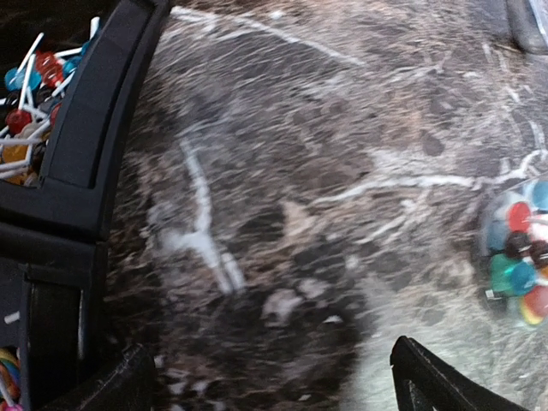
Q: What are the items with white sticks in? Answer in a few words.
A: A black container
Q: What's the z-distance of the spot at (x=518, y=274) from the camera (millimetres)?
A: 96
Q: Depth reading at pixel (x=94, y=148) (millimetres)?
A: 76
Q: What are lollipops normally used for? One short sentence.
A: They are sweets for sucking or licking.
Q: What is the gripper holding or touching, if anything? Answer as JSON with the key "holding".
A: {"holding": null}
